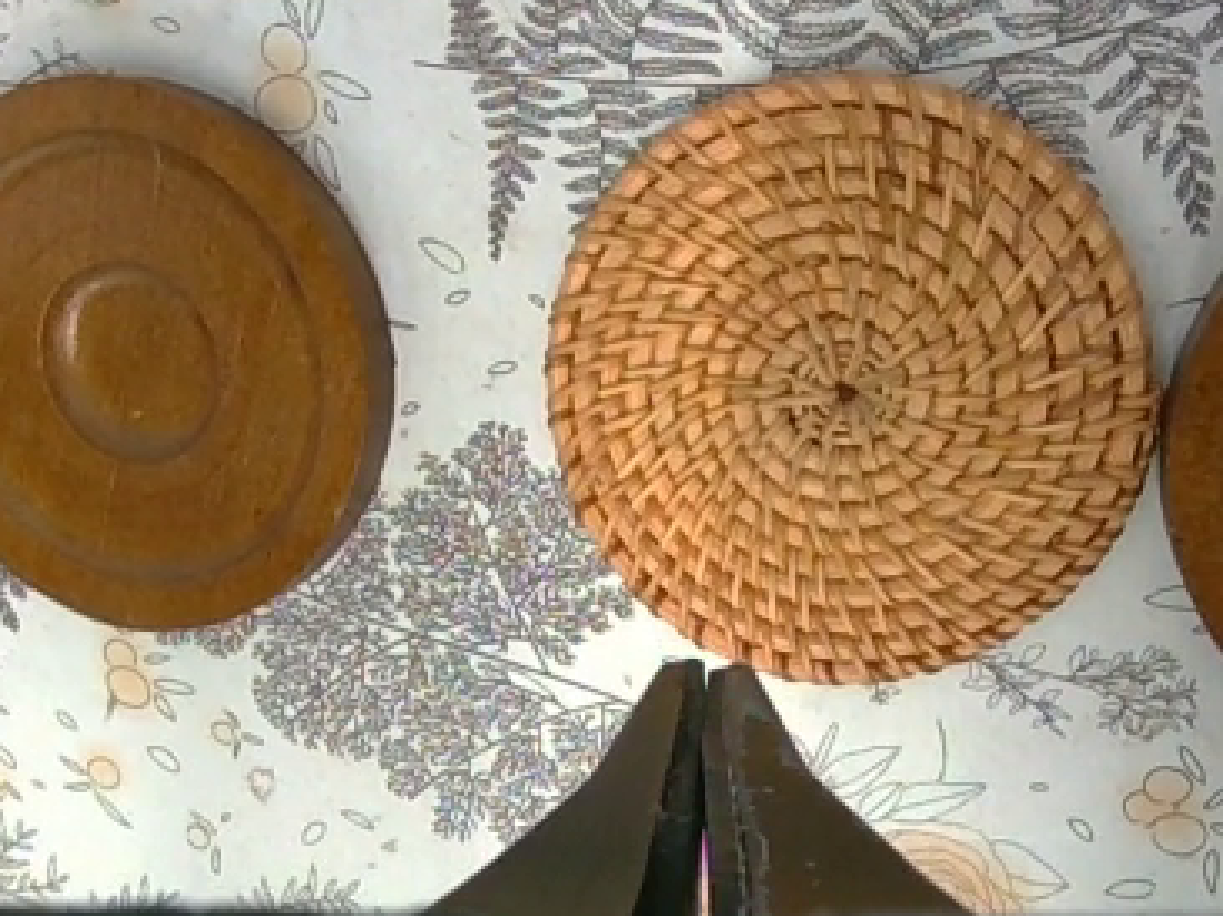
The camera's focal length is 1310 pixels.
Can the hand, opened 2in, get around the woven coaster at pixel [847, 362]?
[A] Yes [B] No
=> B
